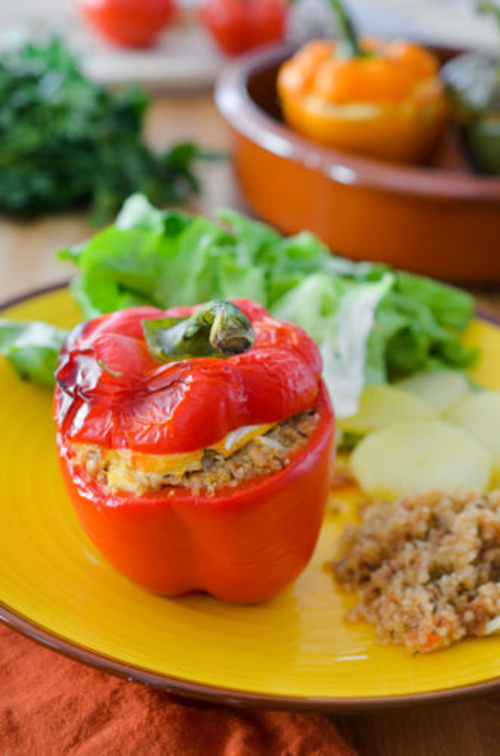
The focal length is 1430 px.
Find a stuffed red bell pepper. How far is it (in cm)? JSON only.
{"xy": [197, 446], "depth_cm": 42.7}
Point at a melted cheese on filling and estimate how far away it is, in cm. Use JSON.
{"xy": [177, 458], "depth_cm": 42.9}
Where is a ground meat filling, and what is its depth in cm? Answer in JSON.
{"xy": [209, 461], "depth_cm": 43.6}
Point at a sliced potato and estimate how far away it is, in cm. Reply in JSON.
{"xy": [420, 460], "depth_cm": 53.4}
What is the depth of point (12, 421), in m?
0.550
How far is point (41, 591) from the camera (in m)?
0.464
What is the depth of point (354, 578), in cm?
48.4
